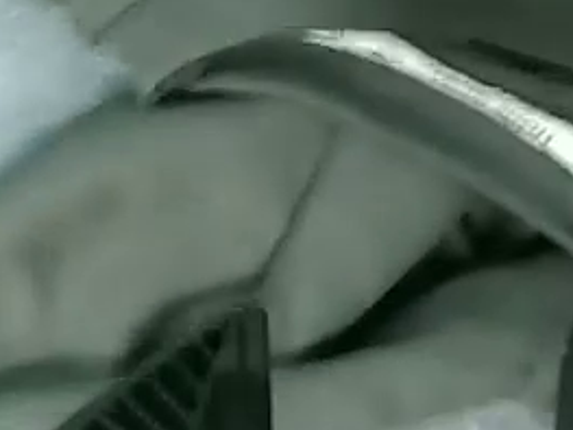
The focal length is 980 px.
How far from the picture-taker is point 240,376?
12.1 cm

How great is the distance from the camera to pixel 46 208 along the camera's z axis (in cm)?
20.8

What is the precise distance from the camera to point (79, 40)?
22.8cm

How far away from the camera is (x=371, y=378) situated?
0.21 meters

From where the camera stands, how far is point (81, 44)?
228 millimetres

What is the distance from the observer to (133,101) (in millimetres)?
219

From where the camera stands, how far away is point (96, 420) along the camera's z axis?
0.11 metres

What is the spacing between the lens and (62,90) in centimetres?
23.2
